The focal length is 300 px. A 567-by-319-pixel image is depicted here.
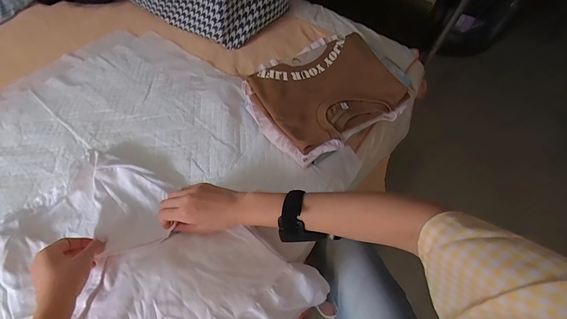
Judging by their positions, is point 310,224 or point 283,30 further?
point 283,30

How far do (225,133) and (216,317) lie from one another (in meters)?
0.334

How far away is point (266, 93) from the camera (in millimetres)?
595

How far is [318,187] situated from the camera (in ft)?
1.866

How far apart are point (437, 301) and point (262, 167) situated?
347mm

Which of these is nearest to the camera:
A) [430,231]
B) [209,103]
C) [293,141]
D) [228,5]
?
[430,231]

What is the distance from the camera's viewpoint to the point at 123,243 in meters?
0.468

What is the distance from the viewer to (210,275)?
44.2cm

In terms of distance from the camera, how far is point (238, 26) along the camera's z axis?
0.789 meters

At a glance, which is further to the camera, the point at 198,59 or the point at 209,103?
the point at 198,59

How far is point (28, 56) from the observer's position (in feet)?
2.548

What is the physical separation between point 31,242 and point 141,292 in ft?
0.664

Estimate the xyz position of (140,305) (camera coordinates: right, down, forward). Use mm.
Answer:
(-200, 204, 414)

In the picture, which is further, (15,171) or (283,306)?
(15,171)

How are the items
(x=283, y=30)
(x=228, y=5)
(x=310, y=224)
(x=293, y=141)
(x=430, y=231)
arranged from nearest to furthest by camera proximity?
(x=430, y=231)
(x=310, y=224)
(x=293, y=141)
(x=228, y=5)
(x=283, y=30)

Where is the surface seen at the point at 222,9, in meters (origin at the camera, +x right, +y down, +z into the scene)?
(-0.147, -0.362, 0.712)

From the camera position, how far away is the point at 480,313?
240mm

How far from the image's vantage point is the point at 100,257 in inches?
17.63

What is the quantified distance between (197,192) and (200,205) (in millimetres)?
25

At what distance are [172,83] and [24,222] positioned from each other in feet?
1.276

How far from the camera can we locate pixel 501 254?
0.243 metres

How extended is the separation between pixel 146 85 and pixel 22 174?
0.974 ft

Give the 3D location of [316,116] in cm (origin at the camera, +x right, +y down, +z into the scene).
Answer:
(6.6, -8.6, 58.6)
